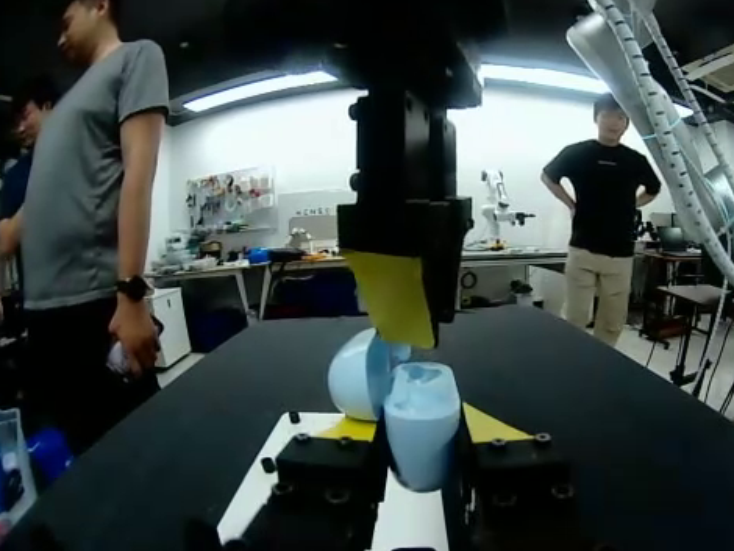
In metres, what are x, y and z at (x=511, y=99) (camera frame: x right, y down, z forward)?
(1.366, -1.802, 2.734)

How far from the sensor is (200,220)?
129.52 inches

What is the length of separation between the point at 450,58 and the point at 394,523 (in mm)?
248

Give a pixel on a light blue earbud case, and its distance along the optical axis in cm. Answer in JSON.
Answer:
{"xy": [420, 437], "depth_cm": 8.8}

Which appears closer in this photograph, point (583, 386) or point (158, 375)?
point (583, 386)

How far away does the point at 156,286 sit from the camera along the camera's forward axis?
2.821 metres

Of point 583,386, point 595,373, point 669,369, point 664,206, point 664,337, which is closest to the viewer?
point 583,386

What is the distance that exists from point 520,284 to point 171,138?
4.319m

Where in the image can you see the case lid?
(355, 370)

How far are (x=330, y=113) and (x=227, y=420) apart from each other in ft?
10.673

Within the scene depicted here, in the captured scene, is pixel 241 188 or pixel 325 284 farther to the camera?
pixel 241 188

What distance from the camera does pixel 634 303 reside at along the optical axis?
2.694 meters

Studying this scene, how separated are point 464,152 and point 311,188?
1.500 metres

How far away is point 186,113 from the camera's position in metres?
3.194

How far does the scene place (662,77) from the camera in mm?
1984

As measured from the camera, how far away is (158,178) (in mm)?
3143

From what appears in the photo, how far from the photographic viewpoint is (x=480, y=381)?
384 millimetres

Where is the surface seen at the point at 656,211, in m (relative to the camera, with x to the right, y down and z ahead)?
(3.194, -0.772, 2.589)

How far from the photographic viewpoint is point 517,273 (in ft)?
9.466
